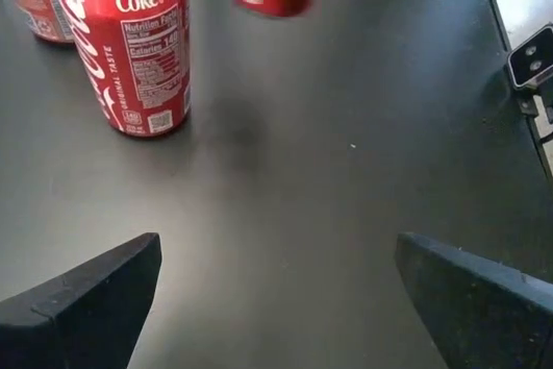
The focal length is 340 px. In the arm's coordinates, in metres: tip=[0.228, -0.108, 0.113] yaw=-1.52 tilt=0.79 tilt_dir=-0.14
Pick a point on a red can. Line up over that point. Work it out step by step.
Red can: pixel (129, 31)
Spot straight below the gripper: (232, 296)
Offset right in the picture: about -0.066 m
Offset up in the picture: about 0.109 m
Picture right, in the arm's axes = (cos(yaw), sin(yaw)) = (cos(-1.52), sin(-1.52)) = (0.051, -0.999)
Picture up, in the arm's axes = (-sin(yaw), cos(yaw)) = (0.999, 0.051)
Move = offset right * picture right + offset up * picture up = -0.066 * (0.051, -0.999) + 0.109 * (0.999, 0.051) = (0.106, 0.071) m
Goal = tip + move = (0.228, -0.108) + (0.106, 0.071) = (0.334, -0.037) m
Length of the move = sqrt(0.106^2 + 0.071^2) = 0.128 m
Lined up before moving (within 0.02 m)? 0.128 >= 0.02, so no
